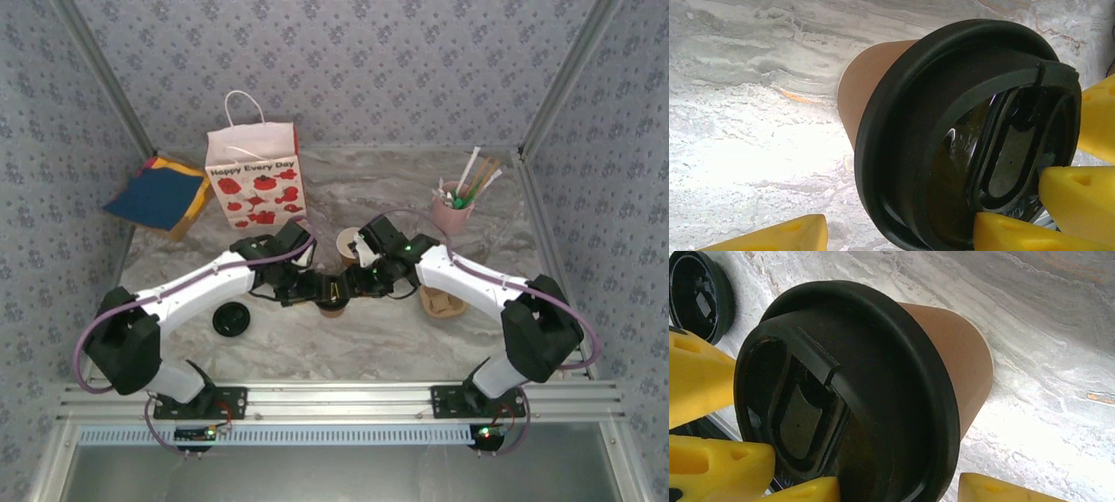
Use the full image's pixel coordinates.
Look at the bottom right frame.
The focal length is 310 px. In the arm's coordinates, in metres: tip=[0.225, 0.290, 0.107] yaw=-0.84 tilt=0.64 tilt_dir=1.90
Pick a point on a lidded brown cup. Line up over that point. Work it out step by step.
Lidded brown cup: at (856, 404)
Spot straight below the gripper: (899, 490)
Gap right in the image ≈ 0.000 m
Gap up in the image ≈ 0.032 m
Image right, in the arm's axes = (cos(yaw), sin(yaw)) = (cos(-0.84), sin(-0.84)) = (0.667, -0.745)
Image up, in the arm's axes = (-sin(yaw), cos(yaw)) = (0.745, 0.667)
Move = gap right × image right + gap up × image up = 0.000 × (0.667, -0.745) + 0.032 × (0.745, 0.667) = (0.024, 0.021) m
Goal = tip + move = (0.225, 0.290) + (0.024, 0.021) = (0.249, 0.311) m
Distance to move = √(0.024² + 0.021²) = 0.032 m
Already lined up (within 0.02 m)? 0.032 ≥ 0.02, so no
